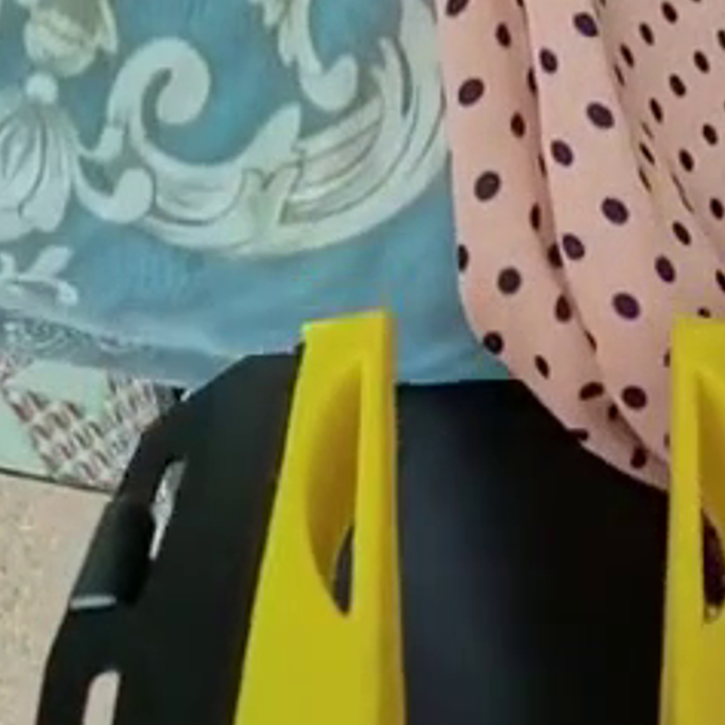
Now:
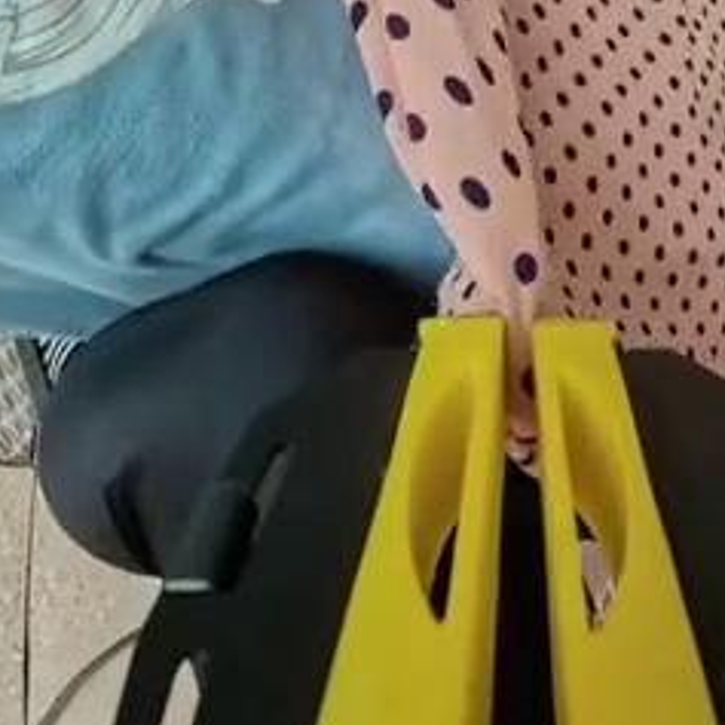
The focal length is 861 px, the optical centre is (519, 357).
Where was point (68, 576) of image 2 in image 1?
hidden
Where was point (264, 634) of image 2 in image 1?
on the gripper
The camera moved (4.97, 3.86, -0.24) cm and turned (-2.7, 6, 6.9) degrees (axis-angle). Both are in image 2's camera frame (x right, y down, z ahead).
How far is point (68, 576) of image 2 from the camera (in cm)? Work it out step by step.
Match in image 1: hidden, so can't triangulate
Estimated depth ≈ 69.0 cm
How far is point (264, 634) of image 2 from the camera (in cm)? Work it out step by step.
Match in image 1: it moves with the camera, so can't triangulate
Estimated depth ≈ 7.7 cm
